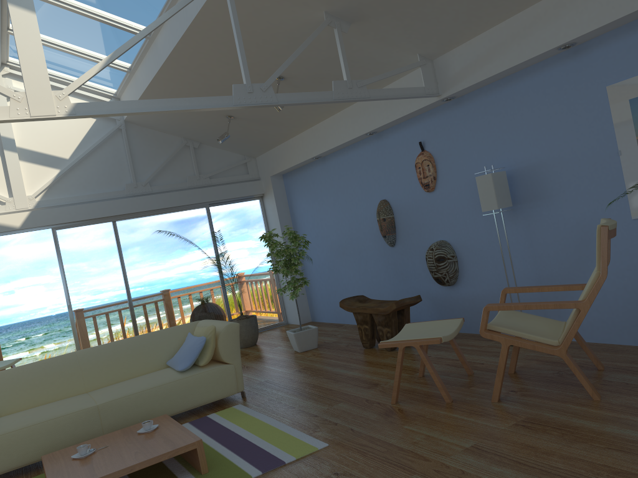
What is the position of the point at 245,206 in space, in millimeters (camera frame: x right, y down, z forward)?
(-1091, -487, 8234)

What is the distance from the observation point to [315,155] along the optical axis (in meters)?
6.85

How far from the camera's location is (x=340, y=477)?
2.82 metres

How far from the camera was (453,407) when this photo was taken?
3.47 metres

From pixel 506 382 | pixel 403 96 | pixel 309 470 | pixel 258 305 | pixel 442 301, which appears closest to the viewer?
pixel 309 470

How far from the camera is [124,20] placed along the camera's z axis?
5480 mm

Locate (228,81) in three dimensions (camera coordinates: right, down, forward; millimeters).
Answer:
(-949, -1664, 5822)

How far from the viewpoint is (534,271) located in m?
4.61

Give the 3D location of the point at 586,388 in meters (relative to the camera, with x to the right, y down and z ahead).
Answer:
(1.53, 0.86, 3.16)

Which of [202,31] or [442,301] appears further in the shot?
[442,301]

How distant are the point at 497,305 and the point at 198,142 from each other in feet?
18.4

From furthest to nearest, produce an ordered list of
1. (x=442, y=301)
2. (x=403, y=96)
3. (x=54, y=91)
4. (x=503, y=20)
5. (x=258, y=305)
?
(x=258, y=305) → (x=442, y=301) → (x=403, y=96) → (x=503, y=20) → (x=54, y=91)

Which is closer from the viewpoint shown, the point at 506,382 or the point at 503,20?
the point at 506,382

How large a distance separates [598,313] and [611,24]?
2056mm

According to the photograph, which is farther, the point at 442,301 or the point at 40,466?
the point at 442,301

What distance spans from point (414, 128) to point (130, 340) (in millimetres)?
3382

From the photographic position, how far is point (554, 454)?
2600 millimetres

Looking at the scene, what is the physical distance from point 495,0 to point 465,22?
0.34 m

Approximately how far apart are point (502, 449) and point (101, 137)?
248 inches

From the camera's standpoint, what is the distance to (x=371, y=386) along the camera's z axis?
14.0ft

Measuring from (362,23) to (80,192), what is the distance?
4.46m

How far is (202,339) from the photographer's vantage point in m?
4.56

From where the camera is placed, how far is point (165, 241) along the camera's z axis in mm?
7542
